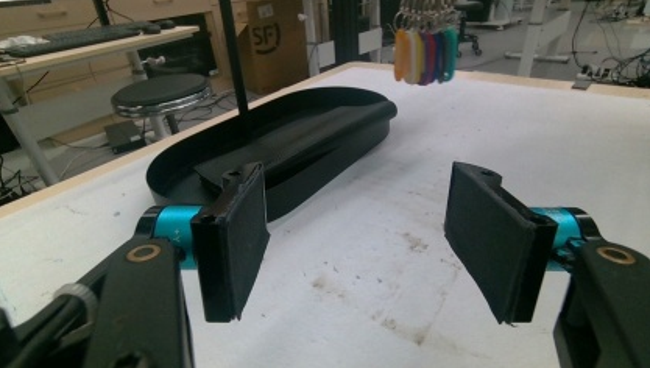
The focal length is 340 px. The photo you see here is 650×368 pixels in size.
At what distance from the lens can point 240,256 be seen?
8.2 cm

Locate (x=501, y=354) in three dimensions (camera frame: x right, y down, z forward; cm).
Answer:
(9.0, 8.7, 17.0)

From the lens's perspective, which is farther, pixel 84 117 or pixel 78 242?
pixel 84 117

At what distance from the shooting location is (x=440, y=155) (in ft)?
1.142

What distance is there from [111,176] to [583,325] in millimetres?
416

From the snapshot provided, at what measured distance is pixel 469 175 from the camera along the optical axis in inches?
3.74

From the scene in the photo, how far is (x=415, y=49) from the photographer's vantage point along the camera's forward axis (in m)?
0.309

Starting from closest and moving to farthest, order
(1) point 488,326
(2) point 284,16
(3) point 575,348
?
(3) point 575,348
(1) point 488,326
(2) point 284,16

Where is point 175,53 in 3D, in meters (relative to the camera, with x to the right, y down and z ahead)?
(-1.077, -0.938, 2.433)

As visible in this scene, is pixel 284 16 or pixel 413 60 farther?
pixel 284 16

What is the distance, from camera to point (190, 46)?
2.547m

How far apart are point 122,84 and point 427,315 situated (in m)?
2.001

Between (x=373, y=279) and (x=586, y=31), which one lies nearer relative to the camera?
(x=373, y=279)

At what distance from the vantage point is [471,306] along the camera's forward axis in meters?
0.195

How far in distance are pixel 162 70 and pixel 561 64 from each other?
3031 millimetres

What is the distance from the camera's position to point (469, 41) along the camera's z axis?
10.922 ft

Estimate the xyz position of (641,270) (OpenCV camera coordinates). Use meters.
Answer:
(0.057, 0.016, 0.060)

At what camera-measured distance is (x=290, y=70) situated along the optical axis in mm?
2660

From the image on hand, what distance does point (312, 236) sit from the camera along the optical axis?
0.259 meters

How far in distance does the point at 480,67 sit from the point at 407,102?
2708 mm

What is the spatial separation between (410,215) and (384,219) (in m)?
0.021

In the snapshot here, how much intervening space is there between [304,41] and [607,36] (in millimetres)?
2667

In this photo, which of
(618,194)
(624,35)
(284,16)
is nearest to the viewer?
(618,194)
